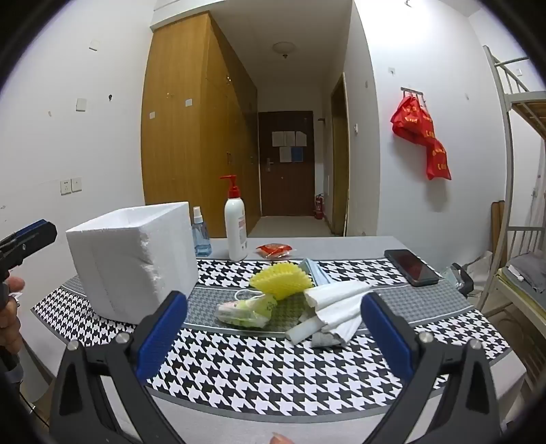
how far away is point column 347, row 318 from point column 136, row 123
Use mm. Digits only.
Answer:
1939
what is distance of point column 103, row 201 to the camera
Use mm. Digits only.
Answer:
1087
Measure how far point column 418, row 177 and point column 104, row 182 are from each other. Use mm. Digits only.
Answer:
2220
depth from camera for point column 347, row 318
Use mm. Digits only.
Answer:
252
